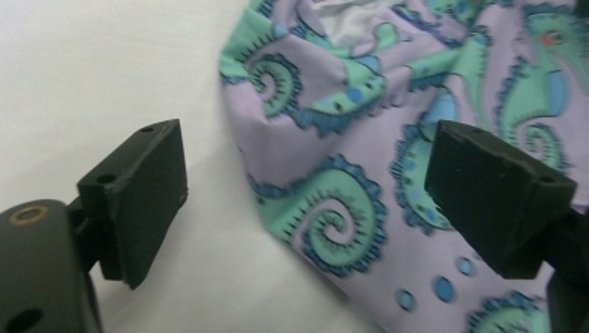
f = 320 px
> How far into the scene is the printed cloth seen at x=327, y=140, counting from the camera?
It's roughly 123 mm from the lens.
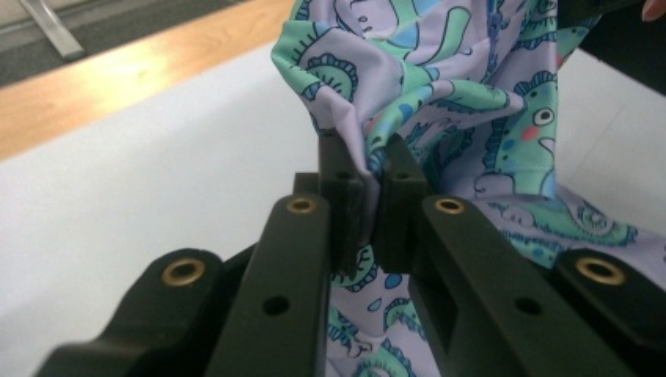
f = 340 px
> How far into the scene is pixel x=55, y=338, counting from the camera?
It's roughly 187 mm from the lens.
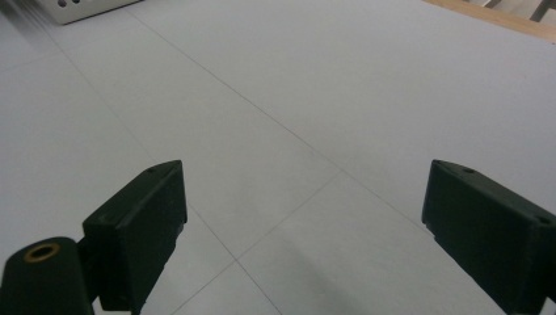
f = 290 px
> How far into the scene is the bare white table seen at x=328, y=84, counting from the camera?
It's roughly 262 mm from the lens.
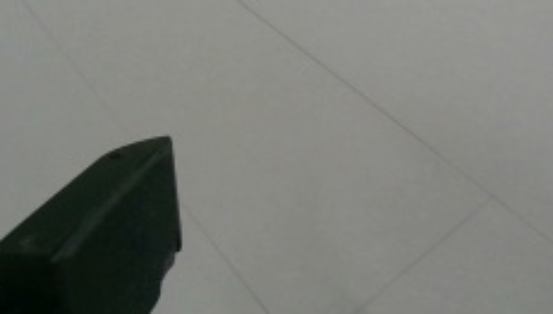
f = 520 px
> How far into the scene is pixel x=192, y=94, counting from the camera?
It's roughly 250 mm from the lens.
